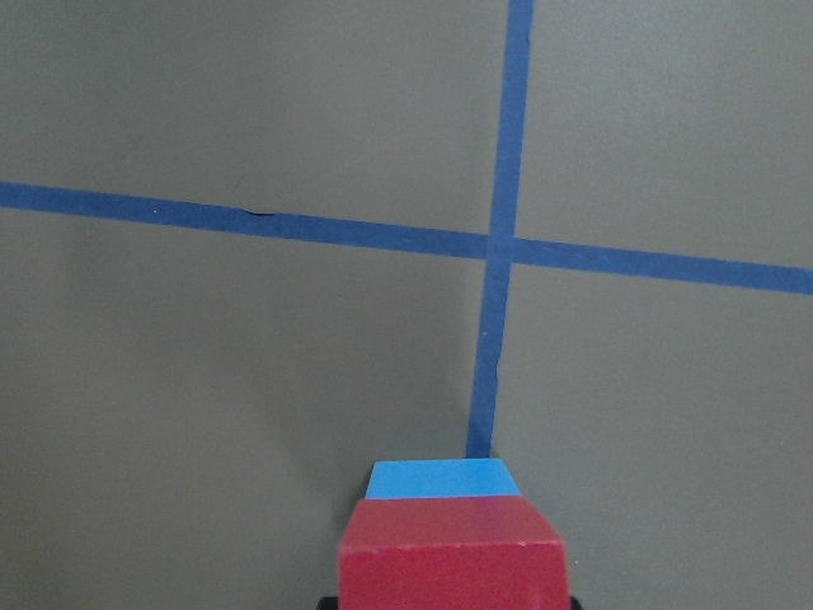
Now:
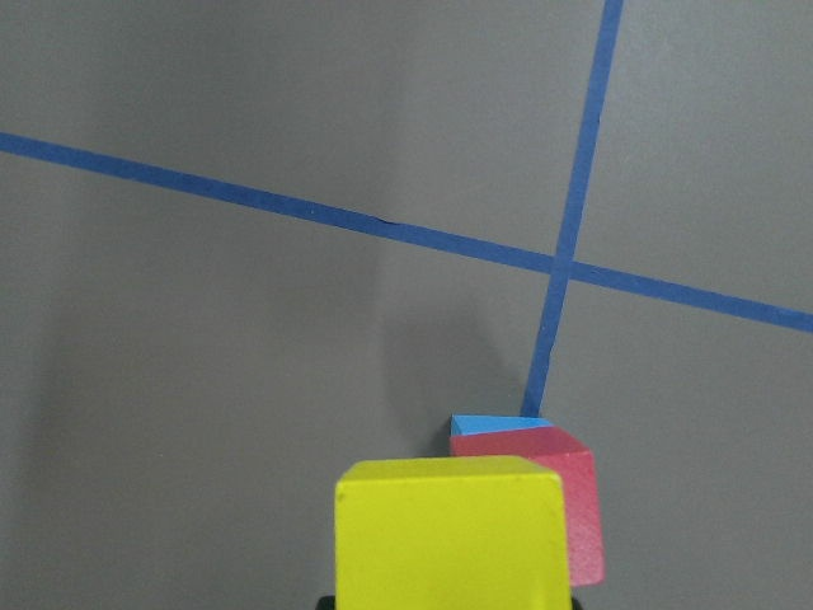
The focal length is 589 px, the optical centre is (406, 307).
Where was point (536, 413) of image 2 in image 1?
[488, 451]
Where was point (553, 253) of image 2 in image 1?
[486, 231]
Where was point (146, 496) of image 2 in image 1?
out of view
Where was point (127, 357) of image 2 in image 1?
out of view
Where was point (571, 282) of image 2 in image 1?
[515, 267]
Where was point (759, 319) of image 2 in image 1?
[780, 289]
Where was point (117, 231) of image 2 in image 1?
out of view
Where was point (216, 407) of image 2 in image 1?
[58, 486]
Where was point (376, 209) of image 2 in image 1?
[240, 197]
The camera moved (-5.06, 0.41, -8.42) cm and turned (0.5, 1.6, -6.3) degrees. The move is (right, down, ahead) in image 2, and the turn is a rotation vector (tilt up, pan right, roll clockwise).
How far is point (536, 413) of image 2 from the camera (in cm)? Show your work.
In image 1: (488, 451)
Lens distortion: small
Without the rotation = (488, 451) rotated by (-0.5, -1.6, 6.3) degrees = (455, 463)
Disparity in x = 455 − 536 = -81 px
Pixels from centre = 455 − 406 = 49 px
Depth = (focal length × move right − pixels from centre × move ahead) ÷ disparity = (589 × (-5.06) − 49 × (-8.42)) ÷ (-81) = (-2980.34 − (-412.58)) ÷ (-81) = -2567.76 ÷ (-81) = 31.7 cm
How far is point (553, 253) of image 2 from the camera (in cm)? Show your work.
In image 1: (486, 231)
Lens distortion: small
Without the rotation = (486, 231) rotated by (-0.5, -1.6, 6.3) degrees = (477, 245)
Disparity in x = 477 − 553 = -76 px
Pixels from centre = 477 − 406 = 71 px
Depth = (focal length × move right − pixels from centre × move ahead) ÷ disparity = (589 × (-5.06) − 71 × (-8.42)) ÷ (-76) = (-2980.34 − (-597.82)) ÷ (-76) = -2382.52 ÷ (-76) = 31.3 cm
